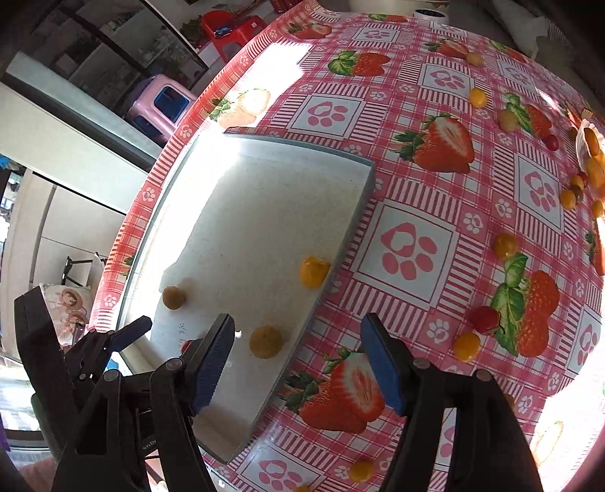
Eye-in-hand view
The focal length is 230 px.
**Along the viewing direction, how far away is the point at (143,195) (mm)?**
I'd estimate 232 millimeters.

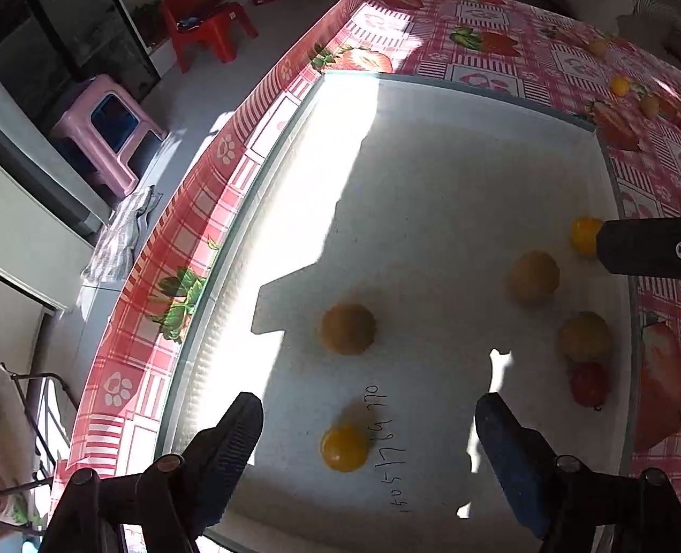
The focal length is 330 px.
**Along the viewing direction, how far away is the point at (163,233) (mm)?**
I'd estimate 153 millimeters.

